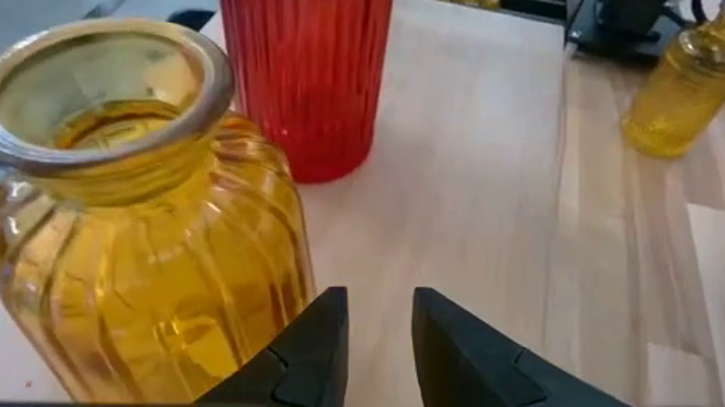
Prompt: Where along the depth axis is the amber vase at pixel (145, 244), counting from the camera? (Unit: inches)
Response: Close to 2.7 in.

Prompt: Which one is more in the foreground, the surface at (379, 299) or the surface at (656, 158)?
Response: It looks like the surface at (379, 299) is nearer.

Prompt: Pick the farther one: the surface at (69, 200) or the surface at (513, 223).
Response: That's the surface at (513, 223).

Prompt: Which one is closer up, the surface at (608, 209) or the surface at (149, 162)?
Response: The surface at (149, 162) is closer to the camera.

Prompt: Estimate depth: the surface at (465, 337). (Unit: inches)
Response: Approximately 3.1 in.

